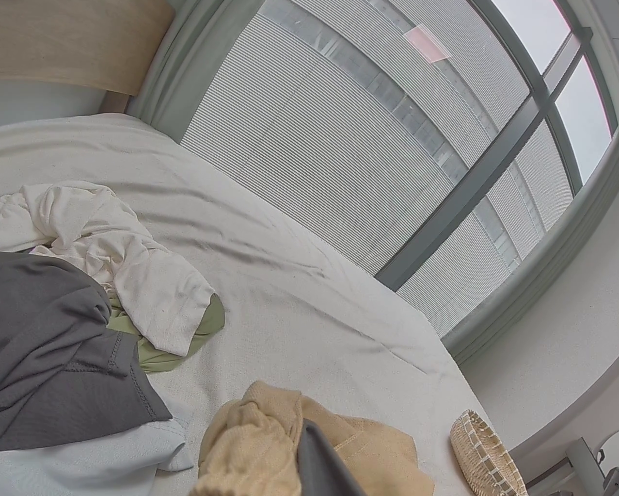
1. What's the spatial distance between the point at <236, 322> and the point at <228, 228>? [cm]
29.5
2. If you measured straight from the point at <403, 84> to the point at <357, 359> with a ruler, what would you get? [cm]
128.4
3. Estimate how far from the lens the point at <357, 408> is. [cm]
35.7
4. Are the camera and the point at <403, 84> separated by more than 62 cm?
yes
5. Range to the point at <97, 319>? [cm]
16.0
